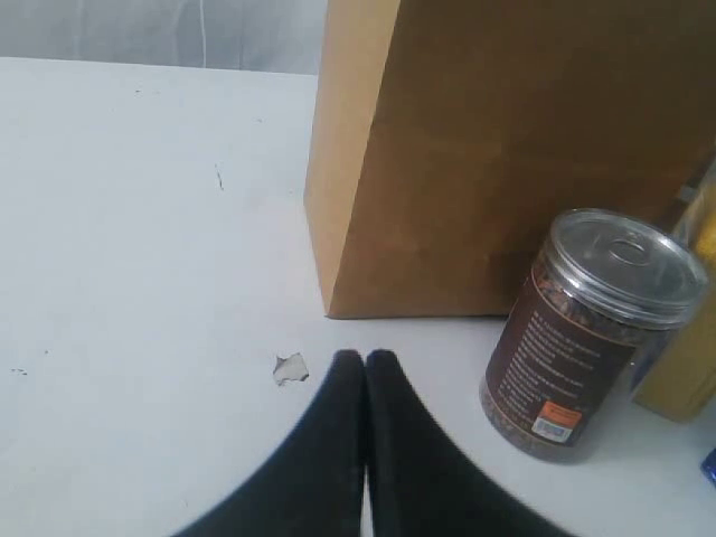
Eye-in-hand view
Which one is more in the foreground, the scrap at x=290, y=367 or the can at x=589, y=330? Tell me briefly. It's the can.
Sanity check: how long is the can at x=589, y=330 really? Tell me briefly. It measures roughly 13.8 cm.
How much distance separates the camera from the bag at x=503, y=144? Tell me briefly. Approximately 29.1 cm.
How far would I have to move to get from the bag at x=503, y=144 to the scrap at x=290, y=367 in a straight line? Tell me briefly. Just about 17.5 cm.
